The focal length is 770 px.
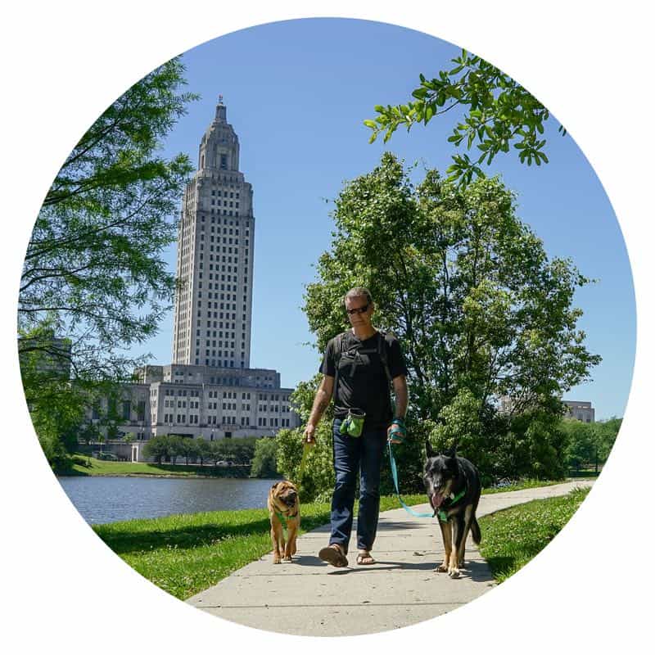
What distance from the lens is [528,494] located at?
12336 mm

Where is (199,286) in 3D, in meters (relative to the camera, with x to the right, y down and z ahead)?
(-2.03, -0.64, 12.25)

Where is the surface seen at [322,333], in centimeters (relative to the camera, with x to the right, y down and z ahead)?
(-10, 14, 1748)

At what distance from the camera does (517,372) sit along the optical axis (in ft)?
60.2

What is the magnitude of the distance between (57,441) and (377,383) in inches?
261

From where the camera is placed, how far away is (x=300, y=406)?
17.8 meters

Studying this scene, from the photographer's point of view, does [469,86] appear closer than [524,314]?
Yes

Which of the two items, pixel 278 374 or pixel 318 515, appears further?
pixel 278 374

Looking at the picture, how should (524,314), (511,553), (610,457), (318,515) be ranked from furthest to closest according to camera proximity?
(524,314) > (318,515) > (610,457) > (511,553)

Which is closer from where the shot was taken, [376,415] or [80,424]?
[376,415]

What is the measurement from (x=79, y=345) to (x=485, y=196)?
35.5 ft

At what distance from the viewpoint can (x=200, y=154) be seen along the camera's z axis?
1130cm

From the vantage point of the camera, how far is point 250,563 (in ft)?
20.7

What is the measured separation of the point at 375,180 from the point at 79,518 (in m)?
12.2

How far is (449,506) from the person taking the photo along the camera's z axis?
17.7 feet

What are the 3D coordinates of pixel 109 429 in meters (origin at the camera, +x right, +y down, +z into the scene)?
(-3.28, 1.53, 11.64)

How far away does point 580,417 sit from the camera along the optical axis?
47.6 ft

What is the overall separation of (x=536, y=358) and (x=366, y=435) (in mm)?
13065

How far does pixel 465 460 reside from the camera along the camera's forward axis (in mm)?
5711

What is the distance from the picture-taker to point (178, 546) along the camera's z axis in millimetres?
8617

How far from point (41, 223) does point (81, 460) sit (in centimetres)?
367

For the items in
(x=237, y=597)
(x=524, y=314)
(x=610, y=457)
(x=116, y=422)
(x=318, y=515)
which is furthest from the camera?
(x=524, y=314)

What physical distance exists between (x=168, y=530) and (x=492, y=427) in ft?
30.9
